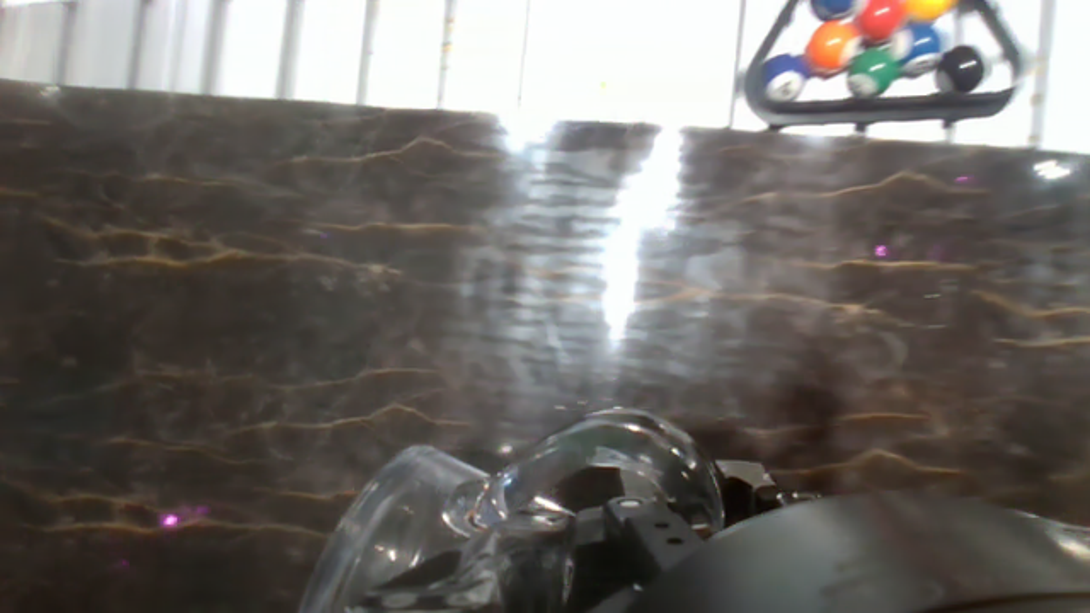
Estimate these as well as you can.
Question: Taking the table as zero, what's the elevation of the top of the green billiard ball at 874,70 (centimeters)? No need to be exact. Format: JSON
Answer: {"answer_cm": 2}

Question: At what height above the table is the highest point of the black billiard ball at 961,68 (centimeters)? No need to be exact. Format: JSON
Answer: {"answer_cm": 2}

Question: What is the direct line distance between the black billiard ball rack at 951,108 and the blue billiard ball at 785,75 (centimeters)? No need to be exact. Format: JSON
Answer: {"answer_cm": 9}

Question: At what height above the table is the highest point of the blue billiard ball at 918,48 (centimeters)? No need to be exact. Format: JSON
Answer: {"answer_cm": 2}

